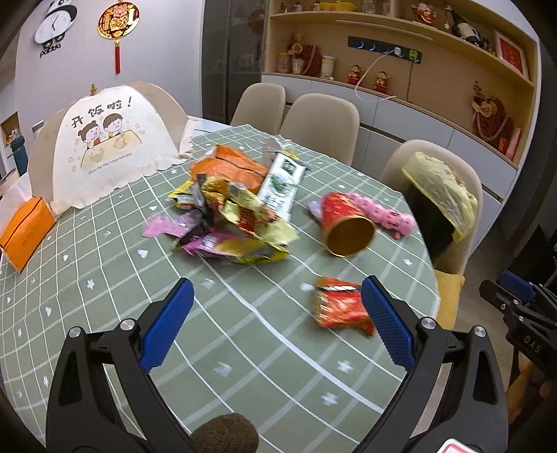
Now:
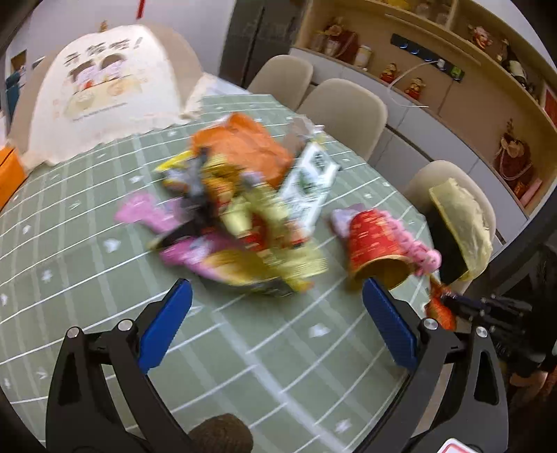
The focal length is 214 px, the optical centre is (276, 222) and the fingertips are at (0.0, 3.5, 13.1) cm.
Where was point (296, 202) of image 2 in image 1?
[272, 199]
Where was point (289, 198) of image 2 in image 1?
[266, 197]
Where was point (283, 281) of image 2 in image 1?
[268, 247]
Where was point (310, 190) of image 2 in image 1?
[282, 189]
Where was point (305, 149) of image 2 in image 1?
[275, 160]
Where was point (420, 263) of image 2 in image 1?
[395, 227]
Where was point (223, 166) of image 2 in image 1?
[214, 183]
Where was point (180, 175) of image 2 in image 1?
[186, 198]
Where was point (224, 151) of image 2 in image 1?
[214, 175]
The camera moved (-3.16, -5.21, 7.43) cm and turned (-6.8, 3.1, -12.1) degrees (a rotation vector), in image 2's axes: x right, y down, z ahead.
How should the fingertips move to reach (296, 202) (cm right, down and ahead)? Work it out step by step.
In image 1: (272, 199)
Lens distortion: small
Corrected for the turn = (272, 199) rotated by (6.8, -3.1, 12.1) degrees = (268, 171)
Parallax in y = 171 − 202 = -31 px
Pixels from centre = 171 − 222 = -51 px
Depth = (focal length × move down − pixels from centre × move ahead) / parallax = (214 × (-5.21) − (-51) × 7.43) / (-31) = (-1114.94 − (-378.93)) / (-31) = -736.01 / (-31) = 23.7 cm
Right of the camera = (x − centre x) × depth / focal length = (296 − 276) × 23.7 / 214 = 2.2 cm
Down from the camera = (y − centre y) × depth / focal length = (202 − 222) × 23.7 / 214 = -2.2 cm
From the fingertips = (right, down, depth) − fingertips = (2.2, -2.2, 23.7) − (0.0, 3.5, 13.1) = (2.2, -5.7, 10.6) cm
Between the fingers? no
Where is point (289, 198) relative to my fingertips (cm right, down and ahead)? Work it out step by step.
In image 1: (266, 197)
Lens distortion: small
Corrected for the turn = (266, 197) rotated by (6.8, -3.1, 12.1) degrees = (262, 168)
Parallax in y = 168 − 198 = -30 px
Pixels from centre = 168 − 222 = -54 px
Depth = (focal length × move down − pixels from centre × move ahead) / parallax = (214 × (-5.21) − (-54) × 7.43) / (-30) = (-1114.94 − (-401.22)) / (-30) = -713.72 / (-30) = 23.8 cm
Right of the camera = (x − centre x) × depth / focal length = (289 − 276) × 23.8 / 214 = 1.4 cm
Down from the camera = (y − centre y) × depth / focal length = (198 − 222) × 23.8 / 214 = -2.7 cm
From the fingertips = (right, down, depth) − fingertips = (1.4, -2.7, 23.8) − (0.0, 3.5, 13.1) = (1.4, -6.2, 10.7) cm
Between the fingers? no
